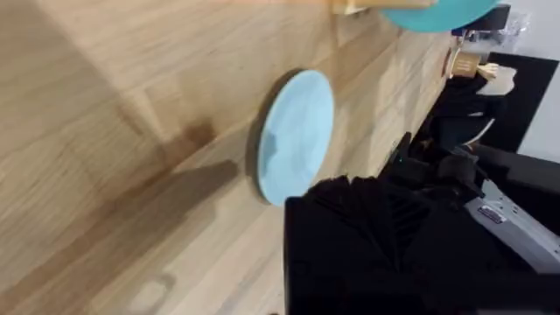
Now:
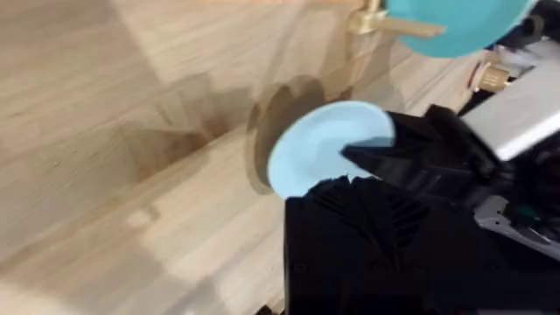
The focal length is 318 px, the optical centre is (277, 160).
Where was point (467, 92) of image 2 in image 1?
[442, 79]
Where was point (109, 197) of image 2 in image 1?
[67, 241]
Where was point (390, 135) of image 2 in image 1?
moved
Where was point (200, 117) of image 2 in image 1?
[179, 122]
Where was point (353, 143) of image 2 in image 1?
moved
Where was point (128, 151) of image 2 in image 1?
[85, 176]
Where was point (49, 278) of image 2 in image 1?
out of view
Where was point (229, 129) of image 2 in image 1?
[215, 136]
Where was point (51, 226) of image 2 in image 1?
out of view
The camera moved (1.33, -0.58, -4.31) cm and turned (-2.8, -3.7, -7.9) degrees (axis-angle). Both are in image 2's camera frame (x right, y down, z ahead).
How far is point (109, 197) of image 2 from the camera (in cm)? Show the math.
In image 1: (67, 241)
Lens distortion: small
With the camera's turn undone = (67, 241) rotated by (2.8, 3.7, 7.9) degrees = (89, 195)
Parallax in x = 89 - 109 = -20 px
Pixels from centre = 89 - 277 = -188 px
Depth = (focal length × move right - pixels from centre × move ahead) / parallax = (318 × 1.33 - (-188) × (-4.31)) / (-20) = (422.94 - 810.28) / (-20) = -387.34 / (-20) = 19.4 cm
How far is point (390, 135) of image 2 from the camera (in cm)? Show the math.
In image 1: it moved, so can't triangulate
Depth ≈ 27.8 cm
